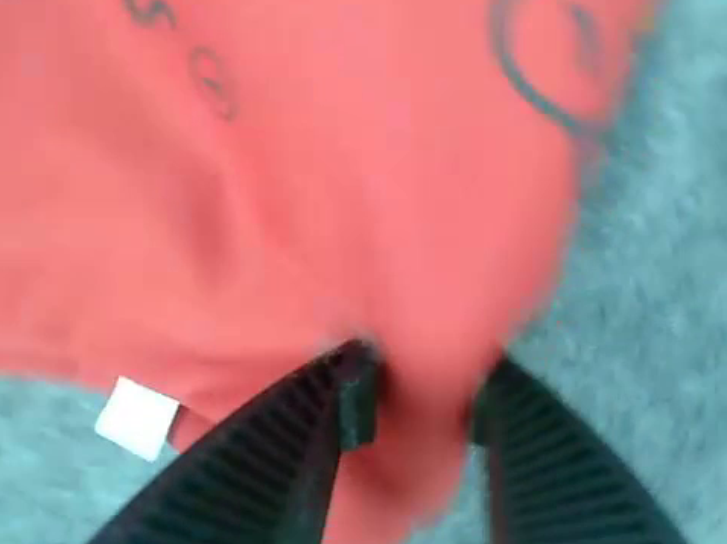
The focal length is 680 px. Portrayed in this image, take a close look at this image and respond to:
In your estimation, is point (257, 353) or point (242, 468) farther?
point (257, 353)

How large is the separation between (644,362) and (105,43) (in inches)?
6.11

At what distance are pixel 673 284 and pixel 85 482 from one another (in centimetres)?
16.2

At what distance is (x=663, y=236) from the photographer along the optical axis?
174mm

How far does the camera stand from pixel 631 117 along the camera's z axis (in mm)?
162

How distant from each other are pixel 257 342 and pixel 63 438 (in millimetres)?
64

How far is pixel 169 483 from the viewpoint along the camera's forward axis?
93 millimetres

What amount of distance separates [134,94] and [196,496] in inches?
3.28

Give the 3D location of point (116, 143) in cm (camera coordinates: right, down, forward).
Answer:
(-4.9, -2.6, 14.2)

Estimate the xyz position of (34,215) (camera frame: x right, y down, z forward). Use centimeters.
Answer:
(-6.6, -1.2, 14.6)

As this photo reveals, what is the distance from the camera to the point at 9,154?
0.465ft

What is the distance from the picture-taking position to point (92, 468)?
0.602ft

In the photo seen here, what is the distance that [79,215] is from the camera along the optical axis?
5.73 inches

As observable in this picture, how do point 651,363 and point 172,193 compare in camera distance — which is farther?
point 651,363

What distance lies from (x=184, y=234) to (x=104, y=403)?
0.188ft

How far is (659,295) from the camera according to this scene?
0.18 m

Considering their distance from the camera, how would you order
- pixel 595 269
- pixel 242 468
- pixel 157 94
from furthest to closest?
1. pixel 595 269
2. pixel 157 94
3. pixel 242 468

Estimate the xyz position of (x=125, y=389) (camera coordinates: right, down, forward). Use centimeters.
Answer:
(-5.3, 2.6, 16.1)

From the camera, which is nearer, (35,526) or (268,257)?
(268,257)

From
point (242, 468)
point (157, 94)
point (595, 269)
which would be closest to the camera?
point (242, 468)

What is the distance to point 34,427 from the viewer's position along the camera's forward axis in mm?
178

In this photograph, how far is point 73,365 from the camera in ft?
0.51
